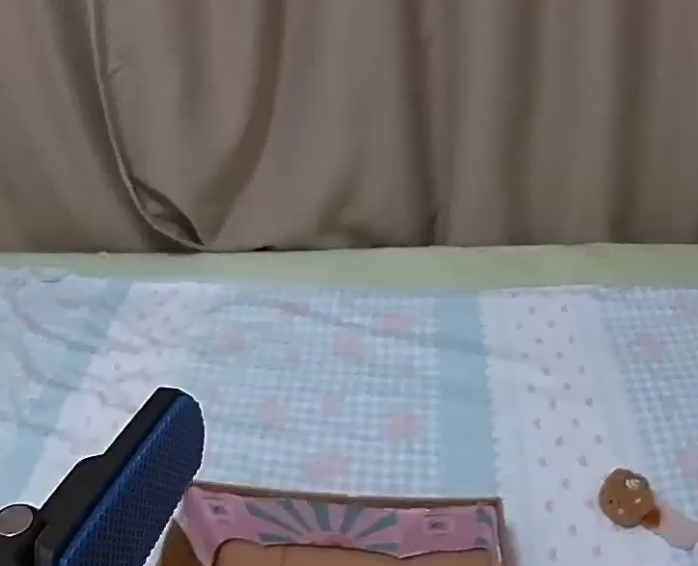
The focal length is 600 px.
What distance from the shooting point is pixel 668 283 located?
805 mm

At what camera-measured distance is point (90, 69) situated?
3.024ft

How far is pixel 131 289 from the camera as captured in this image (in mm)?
954

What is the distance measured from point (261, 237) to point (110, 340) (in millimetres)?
329

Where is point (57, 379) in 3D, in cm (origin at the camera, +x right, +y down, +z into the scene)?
(-43.2, 14.6, 79.4)

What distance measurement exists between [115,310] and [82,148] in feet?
1.050

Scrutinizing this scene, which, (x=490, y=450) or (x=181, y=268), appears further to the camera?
(x=181, y=268)

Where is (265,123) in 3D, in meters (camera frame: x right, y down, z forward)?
(-0.140, -0.252, 0.931)

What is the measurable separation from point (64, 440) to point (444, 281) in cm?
59.0

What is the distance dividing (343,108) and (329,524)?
2.003 ft

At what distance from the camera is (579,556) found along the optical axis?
0.500 m

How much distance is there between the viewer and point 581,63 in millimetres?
776

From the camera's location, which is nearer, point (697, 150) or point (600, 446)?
point (600, 446)

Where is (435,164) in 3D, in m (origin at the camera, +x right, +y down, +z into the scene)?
(0.141, -0.195, 0.957)

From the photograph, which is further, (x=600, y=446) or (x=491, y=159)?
(x=491, y=159)

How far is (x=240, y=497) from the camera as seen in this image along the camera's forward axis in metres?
0.552

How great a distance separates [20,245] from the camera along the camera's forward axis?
1.196 meters

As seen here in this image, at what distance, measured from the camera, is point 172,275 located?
976 millimetres

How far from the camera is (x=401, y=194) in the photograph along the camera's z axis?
3.140 feet

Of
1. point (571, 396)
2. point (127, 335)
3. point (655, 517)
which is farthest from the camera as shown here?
point (127, 335)

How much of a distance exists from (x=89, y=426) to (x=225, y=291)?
1.010 feet

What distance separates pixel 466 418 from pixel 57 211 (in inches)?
35.75

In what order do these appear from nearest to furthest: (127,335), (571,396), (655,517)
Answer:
1. (655,517)
2. (571,396)
3. (127,335)
